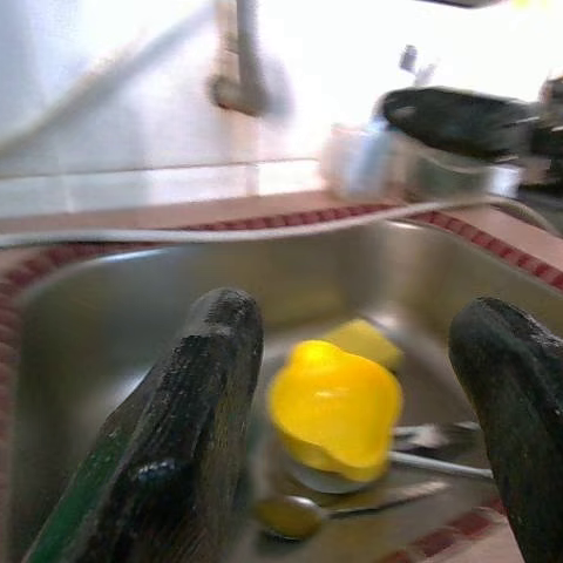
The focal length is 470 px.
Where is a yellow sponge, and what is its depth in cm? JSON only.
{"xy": [357, 337], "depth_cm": 51.0}
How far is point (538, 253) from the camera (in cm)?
42.8
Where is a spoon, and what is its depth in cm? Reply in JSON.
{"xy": [289, 516], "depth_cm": 34.5}
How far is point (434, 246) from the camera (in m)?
0.498
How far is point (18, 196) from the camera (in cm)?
40.1
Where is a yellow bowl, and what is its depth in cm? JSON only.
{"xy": [336, 404], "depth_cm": 38.8}
